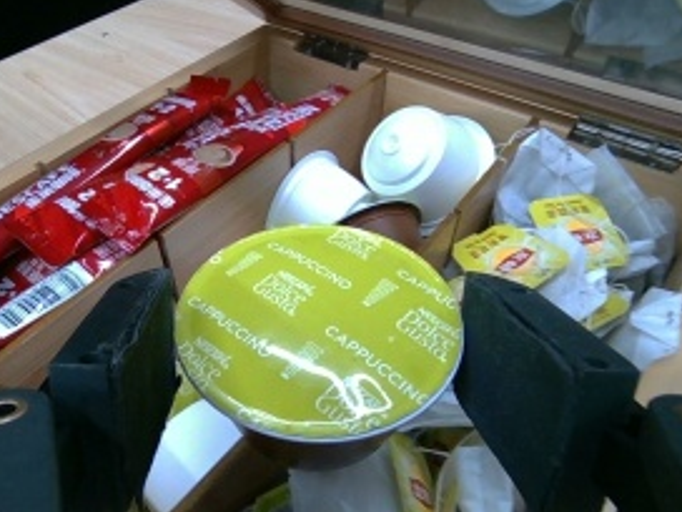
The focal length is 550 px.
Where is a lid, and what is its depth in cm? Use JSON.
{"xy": [319, 375], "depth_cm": 7.9}
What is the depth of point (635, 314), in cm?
15.0
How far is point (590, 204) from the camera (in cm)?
20.1
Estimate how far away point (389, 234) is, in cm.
19.8
